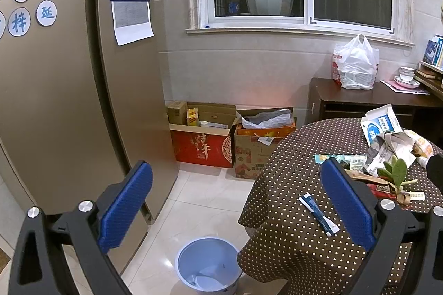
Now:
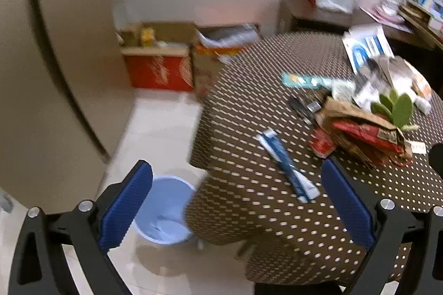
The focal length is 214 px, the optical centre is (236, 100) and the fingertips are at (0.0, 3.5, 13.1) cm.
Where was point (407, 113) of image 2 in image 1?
[403, 173]
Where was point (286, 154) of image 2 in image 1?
[318, 207]
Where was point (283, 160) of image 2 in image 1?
[316, 211]
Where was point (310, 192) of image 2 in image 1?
[333, 228]
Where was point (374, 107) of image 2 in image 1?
[379, 171]
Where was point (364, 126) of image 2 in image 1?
[368, 184]
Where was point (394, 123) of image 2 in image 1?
[394, 181]
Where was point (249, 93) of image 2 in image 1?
[291, 169]
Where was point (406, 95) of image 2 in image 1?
[401, 160]
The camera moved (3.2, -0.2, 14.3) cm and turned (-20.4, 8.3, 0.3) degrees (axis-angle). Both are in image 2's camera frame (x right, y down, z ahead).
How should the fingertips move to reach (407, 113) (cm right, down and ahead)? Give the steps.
Same point in image 1: (403, 173)
Lens distortion: too large to triangulate
Estimated depth ~ 22.8 cm
Right of the camera ~ 23.8 cm
Down from the camera ~ 1.9 cm
From the fingertips = (right, down, depth) - fingertips = (23.8, 1.9, 22.8) - (0.0, 3.5, 13.1) = (23.8, -1.6, 9.7) cm
Would closing now pinch that exact spot? no
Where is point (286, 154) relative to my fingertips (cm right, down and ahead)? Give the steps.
Same point in image 1: (318, 207)
Lens distortion: too large to triangulate
Estimated depth ~ 23.4 cm
Right of the camera ~ 5.7 cm
Down from the camera ~ 6.2 cm
From the fingertips = (right, down, depth) - fingertips = (5.7, 6.2, 23.4) - (0.0, 3.5, 13.1) = (5.7, 2.7, 10.3) cm
Would closing now pinch that exact spot? no
